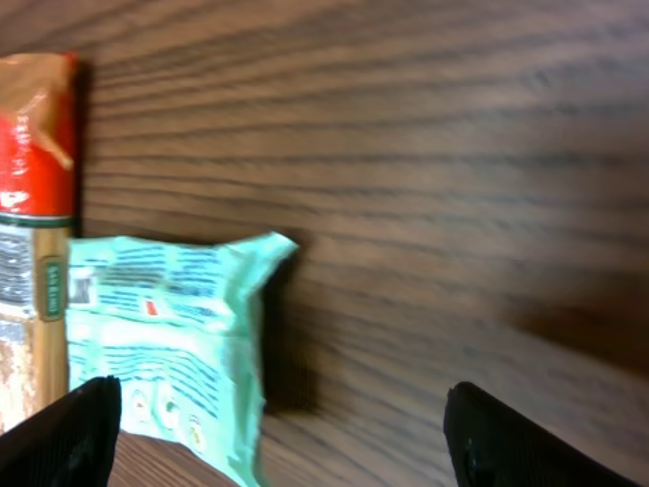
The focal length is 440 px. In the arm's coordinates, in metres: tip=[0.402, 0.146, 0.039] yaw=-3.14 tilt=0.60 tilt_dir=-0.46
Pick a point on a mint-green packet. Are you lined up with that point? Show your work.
Mint-green packet: at (162, 315)
Going straight down, the gripper lands at: (365, 333)
Offset right in the picture ≈ -0.065 m
Offset up in the picture ≈ 0.000 m
Picture right, in the arm's axes = (cos(yaw), sin(yaw)) = (cos(-3.14), sin(-3.14)) = (-1.000, -0.002)
Picture up, in the arm's axes = (-sin(yaw), cos(yaw)) = (0.002, -1.000)
Move = offset right × picture right + offset up × picture up = -0.065 × (-1.000, -0.002) + 0.000 × (0.002, -1.000) = (0.065, 0.000) m
New position = tip + move = (0.402, 0.146) + (0.065, 0.000) = (0.467, 0.146) m
Distance to move = √(0.065² + 0.000²) = 0.065 m
Lined up (within 0.02 m)? 0.065 ≥ 0.02, so no
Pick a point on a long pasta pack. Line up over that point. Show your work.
Long pasta pack: at (0, 114)
Going straight down, the gripper lands at: (365, 333)
Offset right in the picture ≈ -0.157 m
Offset up in the picture ≈ 0.072 m
Picture right, in the arm's axes = (cos(yaw), sin(yaw)) = (cos(-3.14), sin(-3.14)) = (-1.000, -0.002)
Picture up, in the arm's axes = (-sin(yaw), cos(yaw)) = (0.002, -1.000)
Move = offset right × picture right + offset up × picture up = -0.157 × (-1.000, -0.002) + 0.072 × (0.002, -1.000) = (0.157, -0.072) m
New position = tip + move = (0.402, 0.146) + (0.157, -0.072) = (0.559, 0.074) m
Distance to move = √(0.157² + (-0.072)²) = 0.173 m
Lined up before the move (within 0.02 m)? 0.173 ≥ 0.02, so no
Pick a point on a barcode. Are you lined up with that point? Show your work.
Barcode: at (7, 244)
Going straight down, the gripper lands at: (365, 333)
Offset right in the picture ≈ -0.159 m
Offset up in the picture ≈ 0.016 m
Picture right, in the arm's axes = (cos(yaw), sin(yaw)) = (cos(-3.14), sin(-3.14)) = (-1.000, -0.002)
Picture up, in the arm's axes = (-sin(yaw), cos(yaw)) = (0.002, -1.000)
Move = offset right × picture right + offset up × picture up = -0.159 × (-1.000, -0.002) + 0.016 × (0.002, -1.000) = (0.159, -0.016) m
New position = tip + move = (0.402, 0.146) + (0.159, -0.016) = (0.561, 0.130) m
Distance to move = √(0.159² + (-0.016)²) = 0.160 m
Lined up (within 0.02 m)? 0.160 ≥ 0.02, so no
